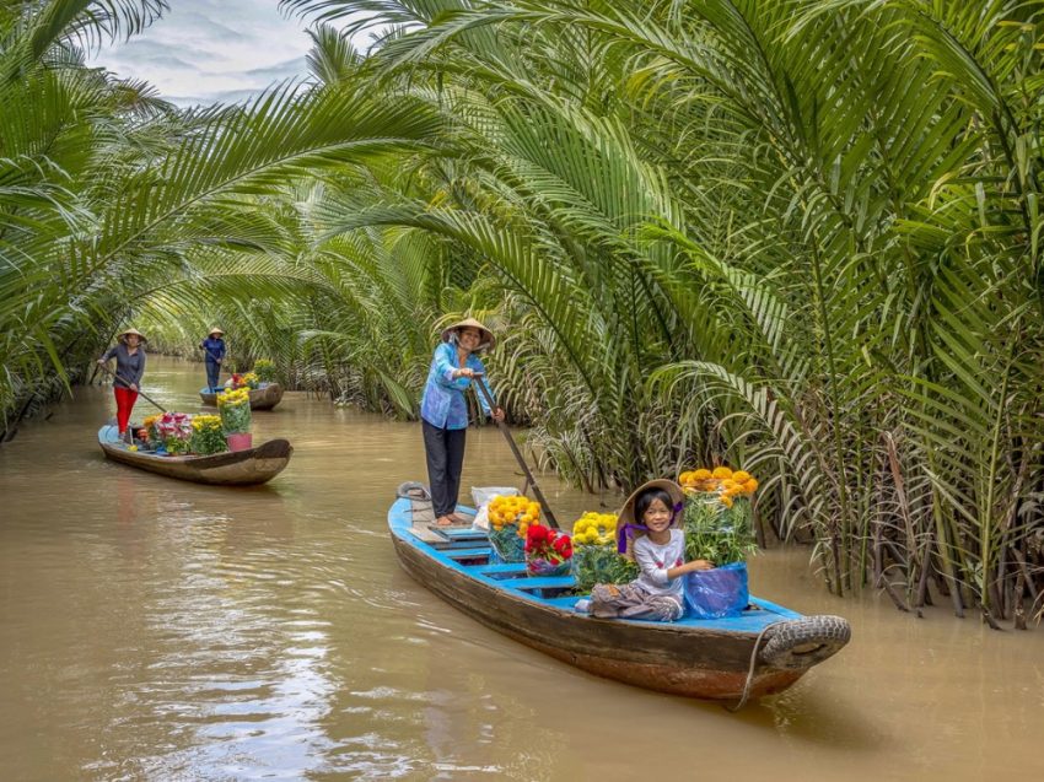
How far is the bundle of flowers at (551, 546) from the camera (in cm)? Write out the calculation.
Opposite edges: (540, 523), (540, 576)
Real size ≈ 29.5 cm
Apparent size = 576 − 523 = 53 px
Focal length ≈ 1080 px
Distance = focal length × real size ÷ apparent size = 1080 × 29.5 ÷ 53 = 601.1 cm
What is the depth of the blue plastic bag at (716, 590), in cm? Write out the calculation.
Opposite edges: (683, 591), (749, 591)
Real size ≈ 29.2 cm
Apparent size = 749 − 683 = 66 px
Distance = focal length × real size ÷ apparent size = 1080 × 29.2 ÷ 66 = 477.8 cm
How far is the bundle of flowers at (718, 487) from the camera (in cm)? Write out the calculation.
Opposite edges: (678, 476), (755, 492)
Real size ≈ 37.8 cm
Apparent size = √((755 − 678)² + (492 − 476)²) = 79 px
Distance = focal length × real size ÷ apparent size = 1080 × 37.8 ÷ 79 = 516.8 cm
